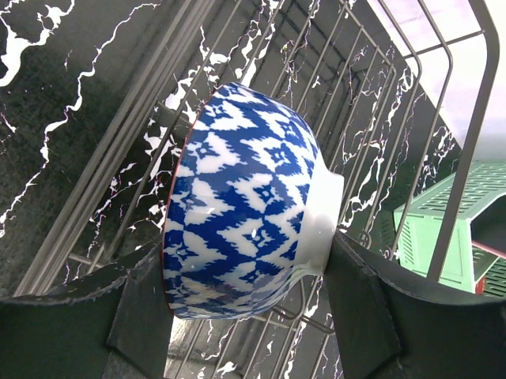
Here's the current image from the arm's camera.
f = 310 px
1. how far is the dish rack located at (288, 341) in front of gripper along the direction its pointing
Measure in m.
0.005 m
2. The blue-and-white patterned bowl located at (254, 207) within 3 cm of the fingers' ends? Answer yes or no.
no
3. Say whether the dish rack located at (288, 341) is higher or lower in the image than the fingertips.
lower
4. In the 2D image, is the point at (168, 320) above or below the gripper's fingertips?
below
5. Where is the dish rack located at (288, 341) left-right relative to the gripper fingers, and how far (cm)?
right by 3.5 cm
